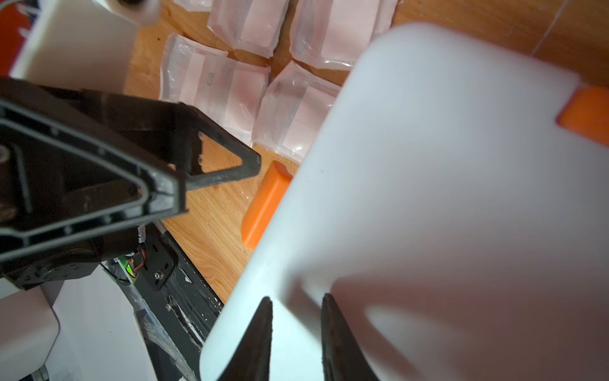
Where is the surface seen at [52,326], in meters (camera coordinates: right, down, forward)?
(-0.538, 0.287, 0.467)

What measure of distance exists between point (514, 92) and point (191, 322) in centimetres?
41.6

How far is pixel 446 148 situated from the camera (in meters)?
0.07

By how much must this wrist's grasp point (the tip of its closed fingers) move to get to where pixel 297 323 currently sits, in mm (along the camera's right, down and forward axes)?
(-1, 8, 3)

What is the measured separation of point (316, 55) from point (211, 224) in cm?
25.7

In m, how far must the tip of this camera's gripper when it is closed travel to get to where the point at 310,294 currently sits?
0.007

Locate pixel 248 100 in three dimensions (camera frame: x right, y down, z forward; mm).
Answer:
(-66, -105, 283)

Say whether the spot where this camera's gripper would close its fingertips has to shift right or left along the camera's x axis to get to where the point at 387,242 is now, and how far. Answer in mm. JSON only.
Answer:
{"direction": "right", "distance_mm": 35}

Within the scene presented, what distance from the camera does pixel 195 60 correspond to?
31.5 cm

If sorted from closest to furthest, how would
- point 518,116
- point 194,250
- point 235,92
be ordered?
point 518,116, point 235,92, point 194,250

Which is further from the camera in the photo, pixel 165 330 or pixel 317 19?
pixel 165 330

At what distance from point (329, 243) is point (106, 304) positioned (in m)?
0.53

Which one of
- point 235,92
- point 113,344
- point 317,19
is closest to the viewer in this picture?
point 317,19

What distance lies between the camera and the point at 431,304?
0.08m

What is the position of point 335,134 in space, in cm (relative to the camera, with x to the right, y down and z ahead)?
(1.5, -2.0, 9.0)

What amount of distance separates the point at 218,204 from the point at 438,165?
290 millimetres

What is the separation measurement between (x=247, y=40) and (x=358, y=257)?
11.99 inches

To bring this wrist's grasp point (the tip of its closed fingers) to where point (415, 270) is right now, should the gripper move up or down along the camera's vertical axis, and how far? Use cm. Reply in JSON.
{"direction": "up", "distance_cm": 2.1}

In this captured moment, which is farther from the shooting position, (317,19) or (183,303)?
(183,303)

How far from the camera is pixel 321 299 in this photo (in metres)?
0.10

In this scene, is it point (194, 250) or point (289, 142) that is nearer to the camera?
point (289, 142)

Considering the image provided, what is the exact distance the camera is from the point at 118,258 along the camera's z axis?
1.243 feet

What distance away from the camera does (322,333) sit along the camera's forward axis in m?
0.09

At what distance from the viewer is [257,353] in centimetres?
6.5

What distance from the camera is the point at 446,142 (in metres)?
0.07

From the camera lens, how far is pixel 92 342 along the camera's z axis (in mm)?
425

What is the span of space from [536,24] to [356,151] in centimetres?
24.4
